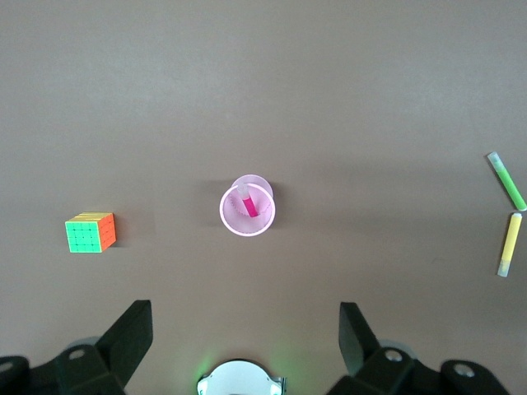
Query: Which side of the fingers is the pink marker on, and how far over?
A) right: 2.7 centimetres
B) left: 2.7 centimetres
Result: B
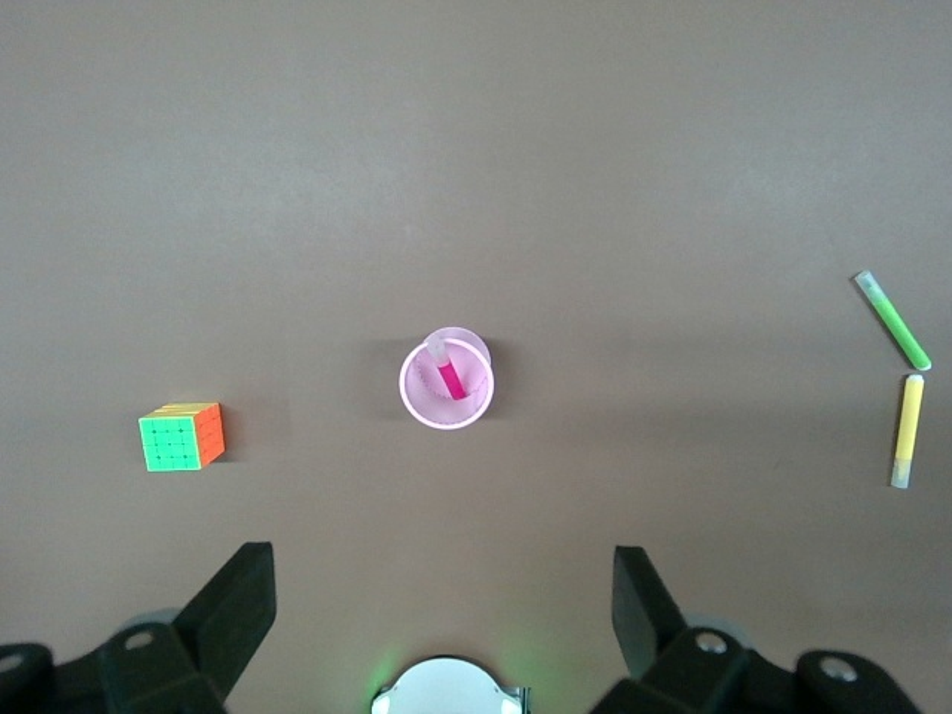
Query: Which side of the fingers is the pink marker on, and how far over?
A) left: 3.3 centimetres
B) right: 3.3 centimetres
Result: A
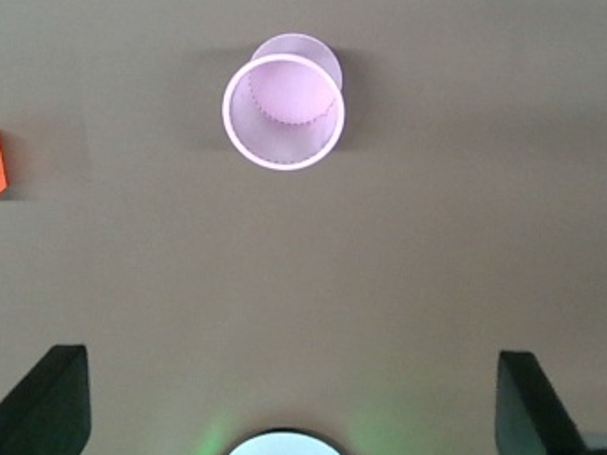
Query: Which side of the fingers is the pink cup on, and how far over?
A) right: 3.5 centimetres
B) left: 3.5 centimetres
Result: B
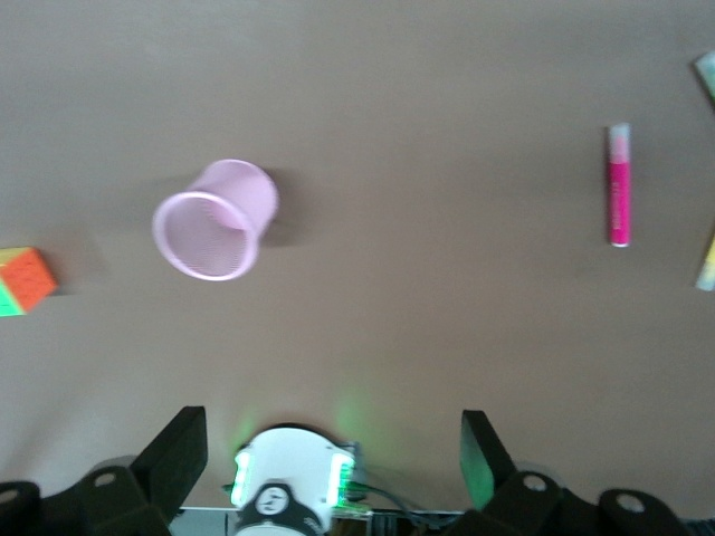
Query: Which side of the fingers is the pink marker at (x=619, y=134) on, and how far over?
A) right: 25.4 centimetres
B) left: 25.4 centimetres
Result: A
